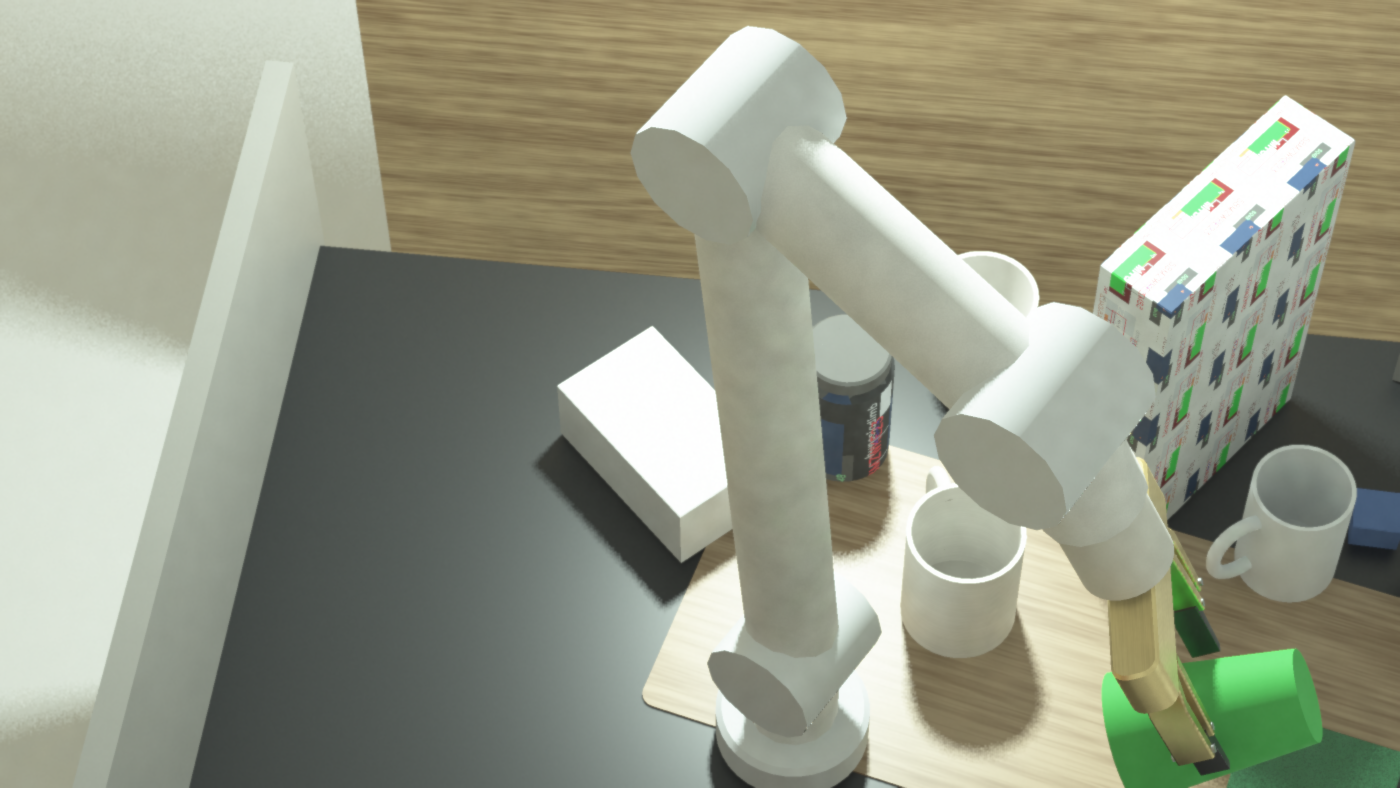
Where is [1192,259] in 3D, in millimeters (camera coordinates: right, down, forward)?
(312, -85, 1972)

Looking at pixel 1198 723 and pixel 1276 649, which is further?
pixel 1276 649

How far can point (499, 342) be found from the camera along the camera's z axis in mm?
2303

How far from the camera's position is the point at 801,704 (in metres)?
1.97

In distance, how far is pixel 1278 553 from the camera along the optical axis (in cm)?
212.0

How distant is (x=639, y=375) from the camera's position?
7.247 feet

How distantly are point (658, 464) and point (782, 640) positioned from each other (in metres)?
0.24

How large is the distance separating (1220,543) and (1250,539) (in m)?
0.04

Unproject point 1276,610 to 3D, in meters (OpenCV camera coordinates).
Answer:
(0.401, 0.150, 2.161)

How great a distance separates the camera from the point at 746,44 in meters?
1.63

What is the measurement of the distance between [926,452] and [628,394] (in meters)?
0.22

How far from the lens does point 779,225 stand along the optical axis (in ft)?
5.28

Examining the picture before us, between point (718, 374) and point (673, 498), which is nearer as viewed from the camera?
point (718, 374)

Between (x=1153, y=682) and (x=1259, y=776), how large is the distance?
1.529 ft

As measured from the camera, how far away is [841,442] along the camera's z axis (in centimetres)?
217.9

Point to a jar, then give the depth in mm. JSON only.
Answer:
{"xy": [852, 398], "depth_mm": 2141}

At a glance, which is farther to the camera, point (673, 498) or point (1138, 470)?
point (673, 498)

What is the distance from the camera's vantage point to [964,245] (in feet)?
8.76
